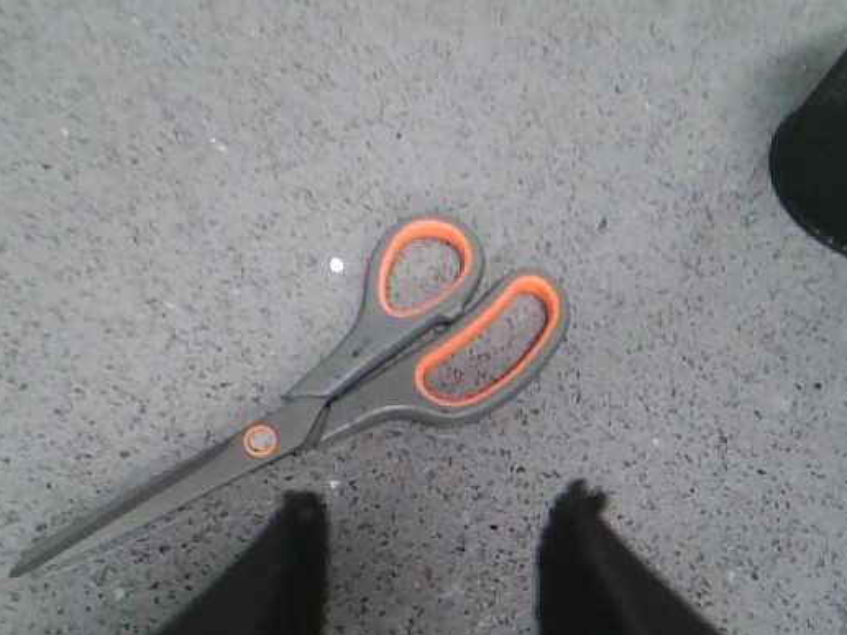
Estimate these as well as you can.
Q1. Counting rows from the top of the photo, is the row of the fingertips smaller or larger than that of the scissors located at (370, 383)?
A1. larger

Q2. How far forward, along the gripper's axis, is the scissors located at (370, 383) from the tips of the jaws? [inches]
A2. 6.1 in

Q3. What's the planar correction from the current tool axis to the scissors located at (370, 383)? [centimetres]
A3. left 2.1 cm, down 4.5 cm

